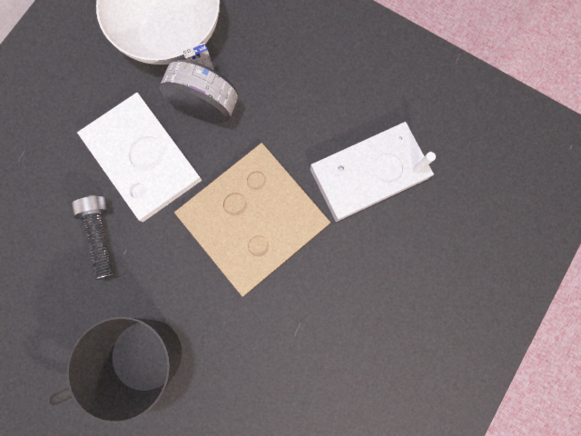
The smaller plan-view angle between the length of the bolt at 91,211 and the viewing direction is 19°.
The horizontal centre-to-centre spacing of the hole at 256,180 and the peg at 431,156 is 0.190 m.
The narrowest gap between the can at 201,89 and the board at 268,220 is 0.045 m.
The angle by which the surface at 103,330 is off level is 84°.
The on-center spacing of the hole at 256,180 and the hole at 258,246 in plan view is 0.079 m.
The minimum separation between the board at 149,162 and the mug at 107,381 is 0.113 m.
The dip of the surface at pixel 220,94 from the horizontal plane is 49°.
